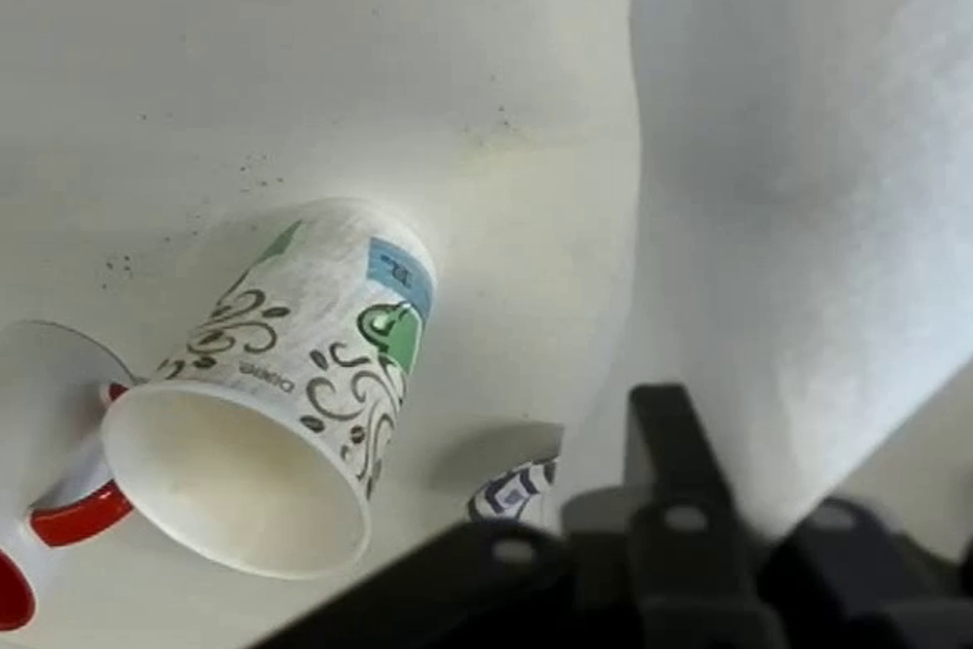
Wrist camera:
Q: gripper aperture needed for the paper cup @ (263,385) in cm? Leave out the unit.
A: 7.4
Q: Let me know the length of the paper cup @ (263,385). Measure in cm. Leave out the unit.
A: 12.4
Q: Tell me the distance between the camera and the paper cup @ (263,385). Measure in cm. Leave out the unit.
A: 35.5
